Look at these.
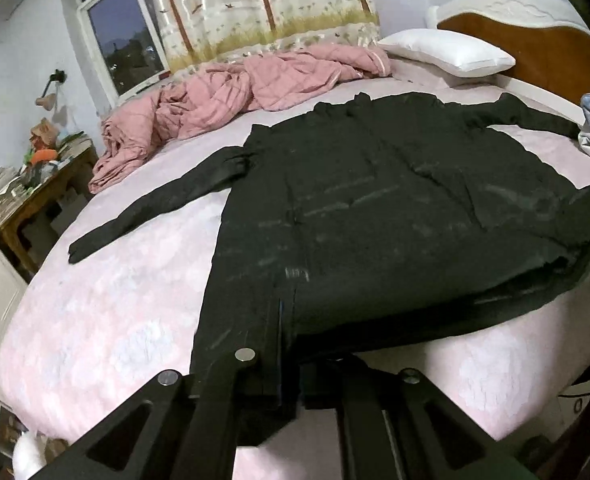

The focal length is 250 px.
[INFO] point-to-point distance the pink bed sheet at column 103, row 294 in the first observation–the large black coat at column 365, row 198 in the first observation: 16.0in
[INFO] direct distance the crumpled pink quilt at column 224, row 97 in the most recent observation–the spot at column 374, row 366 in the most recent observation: 42.4in
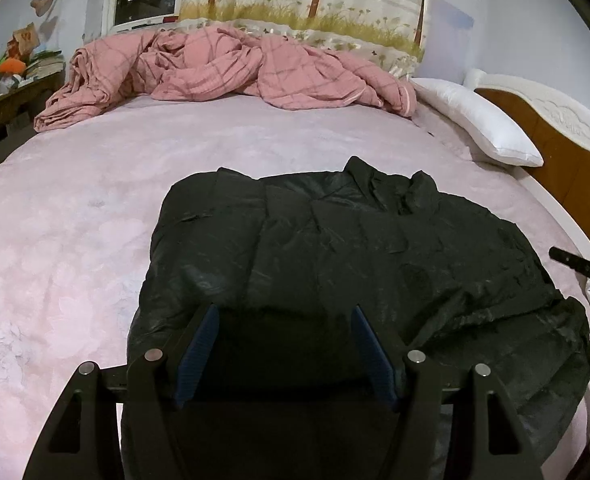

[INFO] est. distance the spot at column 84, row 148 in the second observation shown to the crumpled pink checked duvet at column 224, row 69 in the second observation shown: 20.6in
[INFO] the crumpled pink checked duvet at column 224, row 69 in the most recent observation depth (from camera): 26.0in
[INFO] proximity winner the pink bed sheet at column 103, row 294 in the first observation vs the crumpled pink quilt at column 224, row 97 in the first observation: the pink bed sheet
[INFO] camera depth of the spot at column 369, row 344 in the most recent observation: 3.6in
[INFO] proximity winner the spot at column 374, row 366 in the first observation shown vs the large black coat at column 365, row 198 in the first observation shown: the spot at column 374, row 366 in the first observation shown
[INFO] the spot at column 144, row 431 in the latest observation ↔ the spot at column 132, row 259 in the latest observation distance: 7.9in
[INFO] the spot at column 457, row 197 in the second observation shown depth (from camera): 14.6in
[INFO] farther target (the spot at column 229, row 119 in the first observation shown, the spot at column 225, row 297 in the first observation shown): the spot at column 229, row 119 in the first observation shown
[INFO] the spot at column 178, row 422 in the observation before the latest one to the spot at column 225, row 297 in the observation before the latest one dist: 7.1in
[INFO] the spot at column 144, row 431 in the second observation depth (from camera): 1.5in
